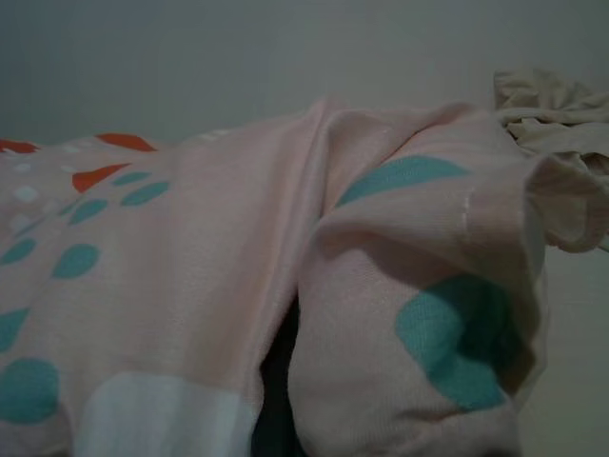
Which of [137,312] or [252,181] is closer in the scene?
[137,312]

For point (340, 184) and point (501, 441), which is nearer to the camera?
point (501, 441)

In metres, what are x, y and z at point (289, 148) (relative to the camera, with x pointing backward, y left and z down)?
(-0.103, 0.004, -0.020)

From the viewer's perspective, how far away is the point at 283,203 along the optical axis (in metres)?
0.090

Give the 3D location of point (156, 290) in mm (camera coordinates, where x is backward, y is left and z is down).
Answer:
(-73, 28, 13)

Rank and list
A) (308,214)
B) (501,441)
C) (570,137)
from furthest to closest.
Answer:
(570,137), (308,214), (501,441)

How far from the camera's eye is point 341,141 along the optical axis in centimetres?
10.7

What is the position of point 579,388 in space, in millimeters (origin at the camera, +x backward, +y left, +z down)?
(-261, -185, 111)

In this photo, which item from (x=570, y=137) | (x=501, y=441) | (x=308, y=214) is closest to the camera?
(x=501, y=441)

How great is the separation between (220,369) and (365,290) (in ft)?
0.094

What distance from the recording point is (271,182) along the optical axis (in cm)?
9.4

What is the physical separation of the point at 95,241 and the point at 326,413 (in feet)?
0.198

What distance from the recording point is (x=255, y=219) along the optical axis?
0.086 metres

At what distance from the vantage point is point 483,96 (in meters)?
0.841

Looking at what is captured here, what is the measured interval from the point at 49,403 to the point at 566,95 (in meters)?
0.968

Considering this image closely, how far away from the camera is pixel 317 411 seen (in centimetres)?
6.3

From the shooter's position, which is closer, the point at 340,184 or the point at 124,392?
the point at 124,392

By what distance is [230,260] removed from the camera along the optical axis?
0.259 ft

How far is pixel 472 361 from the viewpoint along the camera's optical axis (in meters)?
0.065

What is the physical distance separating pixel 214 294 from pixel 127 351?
0.058 feet

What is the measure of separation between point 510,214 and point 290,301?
0.139 feet

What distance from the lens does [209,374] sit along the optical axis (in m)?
0.066
